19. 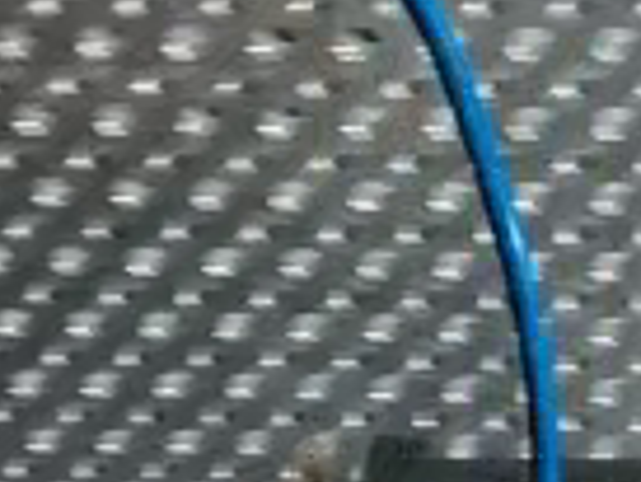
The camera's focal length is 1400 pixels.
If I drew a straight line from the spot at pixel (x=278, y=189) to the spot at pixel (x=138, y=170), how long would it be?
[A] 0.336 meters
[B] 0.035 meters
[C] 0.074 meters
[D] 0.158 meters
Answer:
B
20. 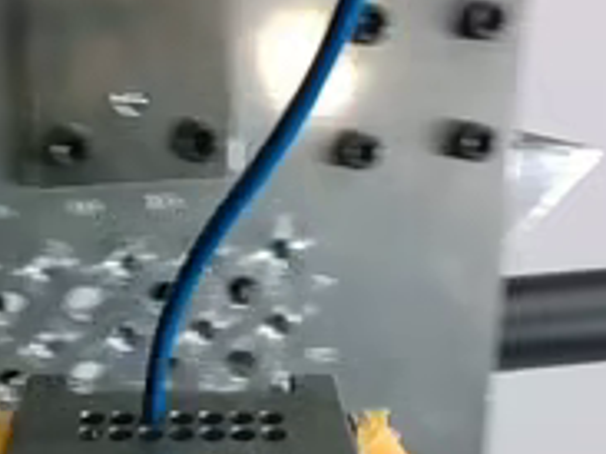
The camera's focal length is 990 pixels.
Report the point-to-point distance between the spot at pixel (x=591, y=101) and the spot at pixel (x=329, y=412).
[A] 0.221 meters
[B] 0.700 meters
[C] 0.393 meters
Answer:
A
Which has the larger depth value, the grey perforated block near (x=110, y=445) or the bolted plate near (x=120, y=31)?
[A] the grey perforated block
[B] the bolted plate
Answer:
B
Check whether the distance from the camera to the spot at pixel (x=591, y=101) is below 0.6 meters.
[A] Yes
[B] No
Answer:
A
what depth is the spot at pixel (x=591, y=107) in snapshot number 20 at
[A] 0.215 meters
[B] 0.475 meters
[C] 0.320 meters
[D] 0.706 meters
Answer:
C
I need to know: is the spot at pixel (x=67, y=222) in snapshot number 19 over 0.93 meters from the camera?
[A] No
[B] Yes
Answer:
A
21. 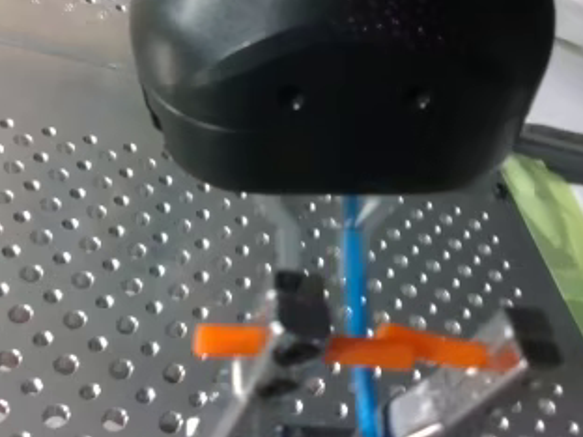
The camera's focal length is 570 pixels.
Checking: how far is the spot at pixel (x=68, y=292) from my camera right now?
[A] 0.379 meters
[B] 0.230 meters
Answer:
B
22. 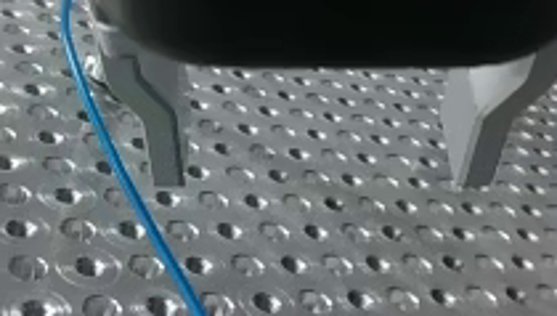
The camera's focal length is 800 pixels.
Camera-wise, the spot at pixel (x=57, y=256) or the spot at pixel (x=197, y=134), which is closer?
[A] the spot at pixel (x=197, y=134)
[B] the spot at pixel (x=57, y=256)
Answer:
B
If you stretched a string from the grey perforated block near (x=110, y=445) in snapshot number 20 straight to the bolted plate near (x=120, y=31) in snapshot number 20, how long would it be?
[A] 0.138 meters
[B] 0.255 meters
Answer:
A
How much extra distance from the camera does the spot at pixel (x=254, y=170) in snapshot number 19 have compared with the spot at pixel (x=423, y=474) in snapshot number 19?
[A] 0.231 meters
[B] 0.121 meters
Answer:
A
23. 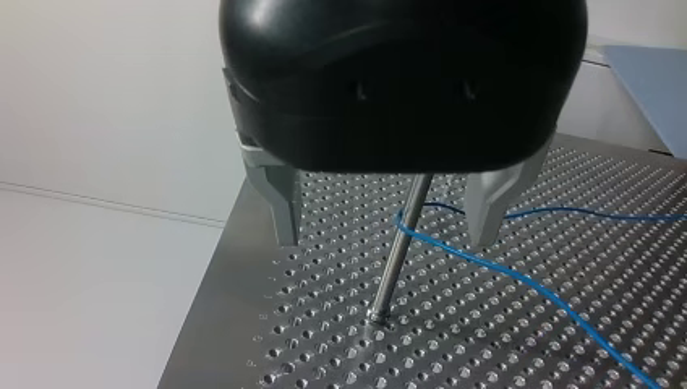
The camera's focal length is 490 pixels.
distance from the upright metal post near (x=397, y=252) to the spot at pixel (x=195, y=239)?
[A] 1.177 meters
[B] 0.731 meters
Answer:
A
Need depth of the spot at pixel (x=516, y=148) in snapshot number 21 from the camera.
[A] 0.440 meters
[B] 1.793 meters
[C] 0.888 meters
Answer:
A
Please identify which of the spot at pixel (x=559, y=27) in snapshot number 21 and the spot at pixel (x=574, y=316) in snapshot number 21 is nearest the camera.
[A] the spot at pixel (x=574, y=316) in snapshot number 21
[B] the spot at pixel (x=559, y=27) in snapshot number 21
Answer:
A
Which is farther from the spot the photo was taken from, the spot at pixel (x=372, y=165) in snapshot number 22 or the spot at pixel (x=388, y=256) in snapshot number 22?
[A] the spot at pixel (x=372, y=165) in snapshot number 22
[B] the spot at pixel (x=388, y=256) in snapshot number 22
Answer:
A
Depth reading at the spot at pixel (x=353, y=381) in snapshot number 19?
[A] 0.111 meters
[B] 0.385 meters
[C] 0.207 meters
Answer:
B
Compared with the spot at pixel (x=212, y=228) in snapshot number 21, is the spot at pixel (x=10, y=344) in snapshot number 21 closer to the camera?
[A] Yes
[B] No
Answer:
A
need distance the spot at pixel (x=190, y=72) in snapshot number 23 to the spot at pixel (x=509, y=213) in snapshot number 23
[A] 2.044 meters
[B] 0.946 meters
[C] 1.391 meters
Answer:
B
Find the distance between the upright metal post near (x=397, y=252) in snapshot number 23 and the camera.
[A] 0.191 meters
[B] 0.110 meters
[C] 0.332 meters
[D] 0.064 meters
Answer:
C
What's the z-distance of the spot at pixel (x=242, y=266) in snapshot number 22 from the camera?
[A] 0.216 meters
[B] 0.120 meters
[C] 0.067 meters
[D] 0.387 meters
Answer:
A
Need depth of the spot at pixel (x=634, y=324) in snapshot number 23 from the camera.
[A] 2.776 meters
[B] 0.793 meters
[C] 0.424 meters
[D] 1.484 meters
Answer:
C
